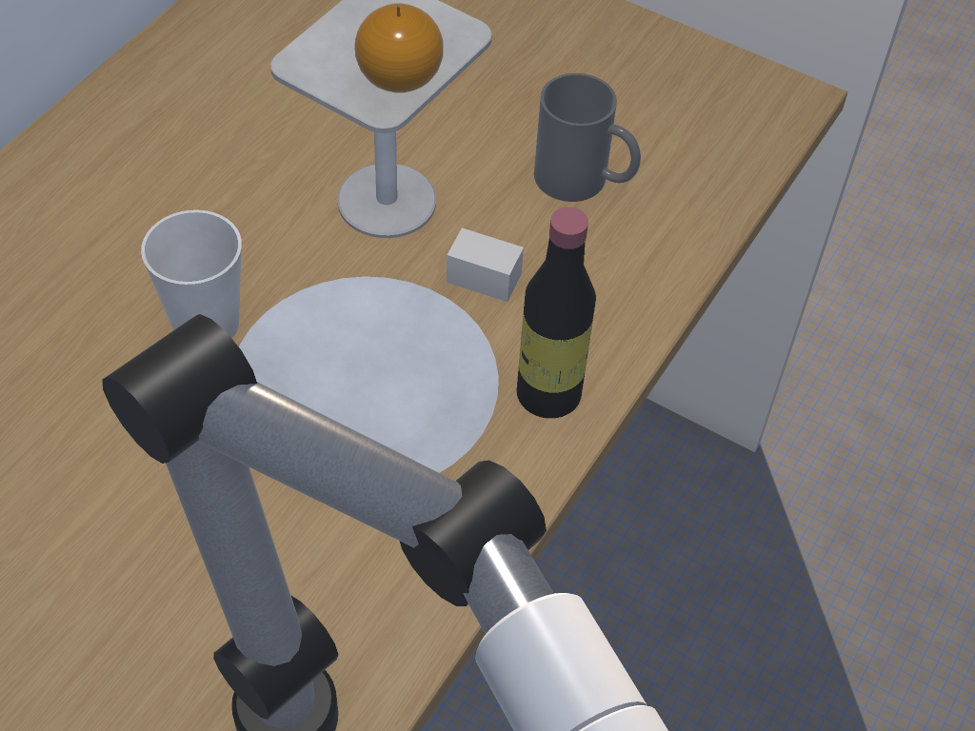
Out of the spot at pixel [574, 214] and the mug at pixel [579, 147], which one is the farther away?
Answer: the mug at pixel [579, 147]
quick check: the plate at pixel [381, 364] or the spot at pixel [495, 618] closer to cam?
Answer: the spot at pixel [495, 618]
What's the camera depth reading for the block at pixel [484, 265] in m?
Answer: 1.37 meters
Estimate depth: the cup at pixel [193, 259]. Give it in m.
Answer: 1.34 meters
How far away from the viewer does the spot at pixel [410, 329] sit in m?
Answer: 1.37 meters
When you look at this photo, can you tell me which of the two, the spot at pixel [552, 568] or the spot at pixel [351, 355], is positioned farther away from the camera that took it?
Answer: the spot at pixel [552, 568]
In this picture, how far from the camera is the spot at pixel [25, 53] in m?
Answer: 1.46 meters
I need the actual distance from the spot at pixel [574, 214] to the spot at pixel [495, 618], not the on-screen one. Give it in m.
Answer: 0.43 meters
